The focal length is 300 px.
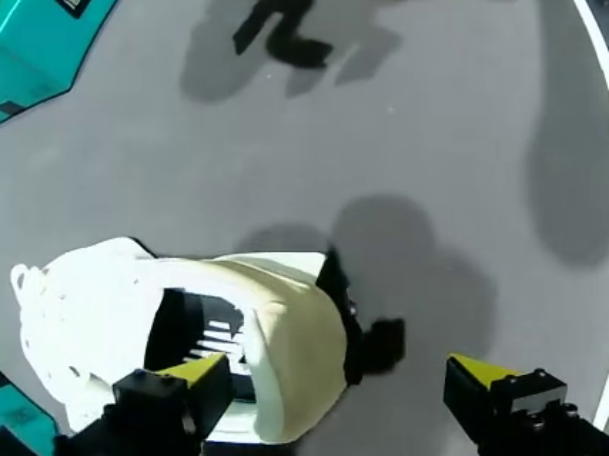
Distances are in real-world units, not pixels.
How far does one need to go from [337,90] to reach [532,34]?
224 millimetres

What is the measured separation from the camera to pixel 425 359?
0.598ft

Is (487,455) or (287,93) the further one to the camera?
(287,93)

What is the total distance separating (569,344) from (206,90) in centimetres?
37.1

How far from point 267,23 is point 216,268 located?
0.725 ft

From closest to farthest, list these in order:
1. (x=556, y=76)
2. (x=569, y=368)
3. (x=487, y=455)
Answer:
1. (x=487, y=455)
2. (x=569, y=368)
3. (x=556, y=76)

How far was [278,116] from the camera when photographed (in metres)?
0.211

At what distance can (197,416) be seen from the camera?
2.85 inches

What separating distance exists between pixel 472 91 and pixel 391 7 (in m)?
0.109

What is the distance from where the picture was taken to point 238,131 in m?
0.214

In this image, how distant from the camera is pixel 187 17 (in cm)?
23.6

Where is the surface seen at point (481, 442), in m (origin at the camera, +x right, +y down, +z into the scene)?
(0.050, 0.063, 0.060)

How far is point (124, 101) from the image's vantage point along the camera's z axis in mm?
234

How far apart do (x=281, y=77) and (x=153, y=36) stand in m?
0.169

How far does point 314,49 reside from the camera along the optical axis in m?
0.214

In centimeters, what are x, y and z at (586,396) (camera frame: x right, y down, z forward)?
(26.1, 15.8, 15.4)

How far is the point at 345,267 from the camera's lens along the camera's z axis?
195 mm

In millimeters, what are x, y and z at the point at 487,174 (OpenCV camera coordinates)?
(131, -42, 189)

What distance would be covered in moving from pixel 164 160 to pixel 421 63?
0.216 metres

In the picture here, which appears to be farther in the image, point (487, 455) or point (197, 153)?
point (197, 153)

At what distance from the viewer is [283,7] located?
223mm

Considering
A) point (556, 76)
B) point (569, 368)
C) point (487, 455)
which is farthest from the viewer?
point (556, 76)

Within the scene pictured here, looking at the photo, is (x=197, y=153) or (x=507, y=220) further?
(x=197, y=153)
